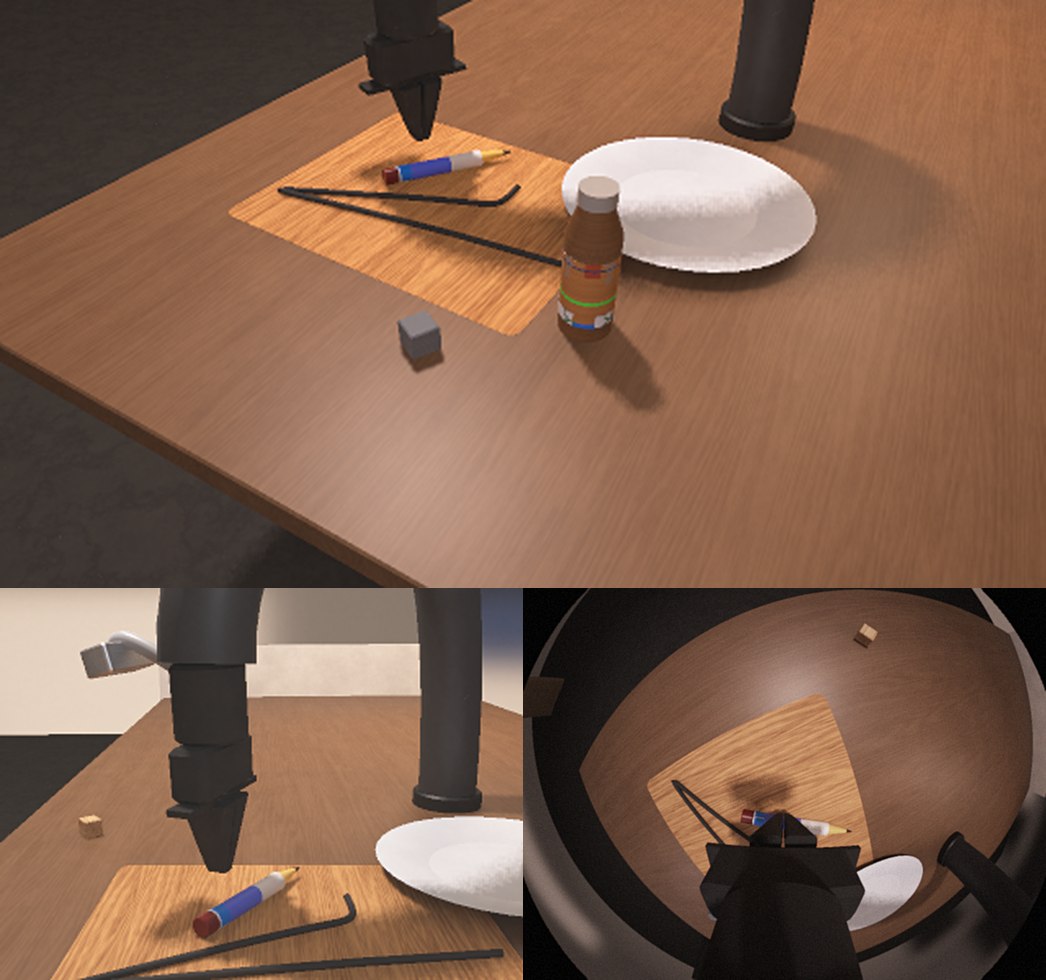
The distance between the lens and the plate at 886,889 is 267 mm.
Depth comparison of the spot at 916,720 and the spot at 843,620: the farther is the spot at 916,720.
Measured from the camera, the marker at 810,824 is 205 mm away.
